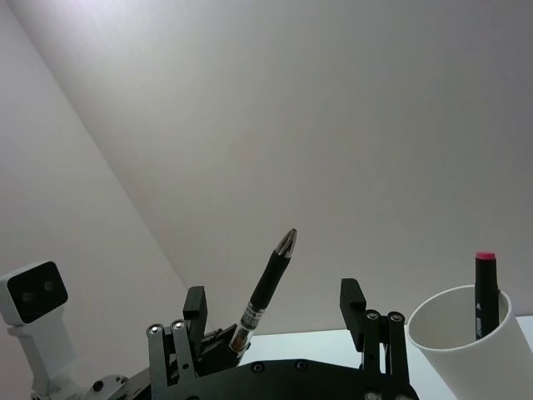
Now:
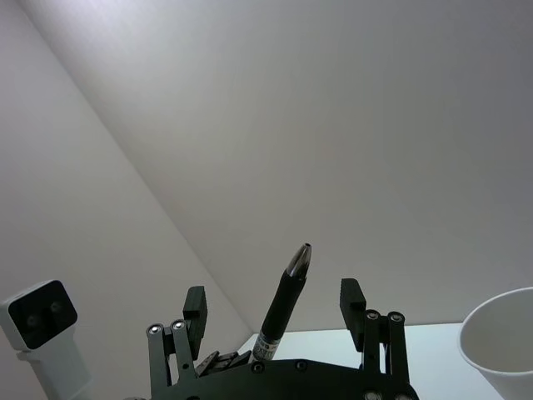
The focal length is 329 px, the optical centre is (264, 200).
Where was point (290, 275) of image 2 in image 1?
[278, 254]
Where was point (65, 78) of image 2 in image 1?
[47, 74]
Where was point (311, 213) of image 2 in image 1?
[285, 220]
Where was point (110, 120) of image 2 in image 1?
[90, 119]
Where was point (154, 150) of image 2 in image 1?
[134, 152]
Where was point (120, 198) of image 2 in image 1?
[94, 197]
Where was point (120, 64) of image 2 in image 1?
[107, 66]
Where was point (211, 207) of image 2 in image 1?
[187, 211]
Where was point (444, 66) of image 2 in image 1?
[407, 97]
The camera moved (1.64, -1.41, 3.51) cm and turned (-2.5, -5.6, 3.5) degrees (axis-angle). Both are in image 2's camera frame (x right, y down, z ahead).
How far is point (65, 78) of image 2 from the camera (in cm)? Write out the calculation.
Same point in image 1: (47, 74)
Lens distortion: small
Without the rotation = (47, 74) rotated by (2.5, 5.6, -3.5) degrees = (80, 77)
Disparity in x = 80 - 65 = 15 px
Pixels from centre = 80 - 264 = -184 px
Depth = (focal length * move right - pixels from centre * move ahead) / disparity = (329 * 1.64 - (-184) * 3.51) / 15 = (539.56 - (-645.84)) / 15 = 1185.4 / 15 = 79.0 cm
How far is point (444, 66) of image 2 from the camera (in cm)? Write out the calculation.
Same point in image 1: (407, 97)
Lens distortion: small
Without the rotation = (407, 97) rotated by (2.5, 5.6, -3.5) degrees = (442, 65)
Disparity in x = 442 - 444 = -2 px, too small to triangulate
Depth by eye ~ 30.9 cm
